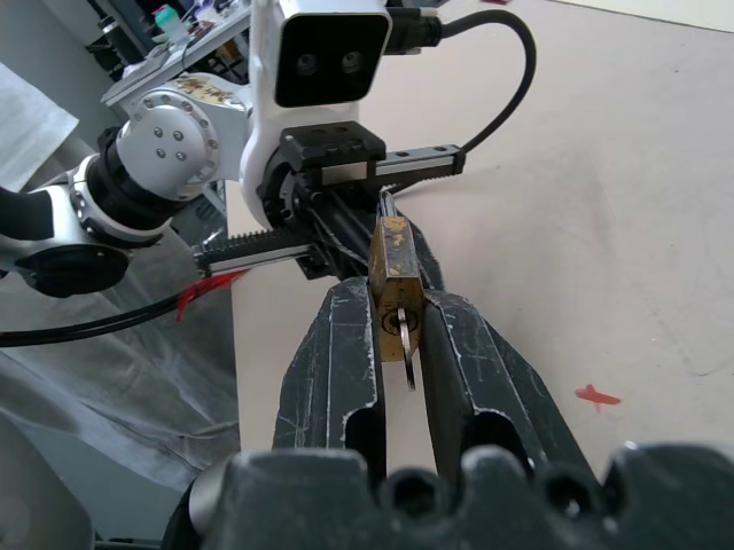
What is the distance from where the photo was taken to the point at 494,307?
231mm

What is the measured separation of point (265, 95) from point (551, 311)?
160mm

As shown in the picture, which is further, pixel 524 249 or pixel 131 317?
pixel 131 317

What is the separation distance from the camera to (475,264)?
25.8 centimetres

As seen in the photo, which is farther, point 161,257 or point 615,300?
point 161,257

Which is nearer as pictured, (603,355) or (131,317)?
(603,355)

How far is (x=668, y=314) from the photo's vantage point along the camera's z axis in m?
0.189

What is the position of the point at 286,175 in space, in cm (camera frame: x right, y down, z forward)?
(-3.1, -4.1, 18.7)

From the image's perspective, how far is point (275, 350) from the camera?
0.287m

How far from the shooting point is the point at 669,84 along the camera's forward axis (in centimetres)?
29.0

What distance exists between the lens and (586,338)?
19.8 centimetres

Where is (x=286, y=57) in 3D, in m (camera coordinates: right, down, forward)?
(-0.027, -0.077, 0.160)

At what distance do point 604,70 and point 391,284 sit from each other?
0.340 m

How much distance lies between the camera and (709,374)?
167 mm

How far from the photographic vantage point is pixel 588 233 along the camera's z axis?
23.6cm

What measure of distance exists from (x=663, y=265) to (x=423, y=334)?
17.2cm

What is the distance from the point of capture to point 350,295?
0.280 ft

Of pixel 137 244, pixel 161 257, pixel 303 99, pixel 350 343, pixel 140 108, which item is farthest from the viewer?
pixel 161 257

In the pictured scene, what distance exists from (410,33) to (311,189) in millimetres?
80

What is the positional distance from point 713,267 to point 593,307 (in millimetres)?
51

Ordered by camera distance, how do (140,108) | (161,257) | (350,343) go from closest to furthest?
(350,343), (140,108), (161,257)

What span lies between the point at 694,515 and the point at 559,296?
18.7 centimetres

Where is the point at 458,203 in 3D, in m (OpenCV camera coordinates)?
(0.064, -0.048, 0.302)
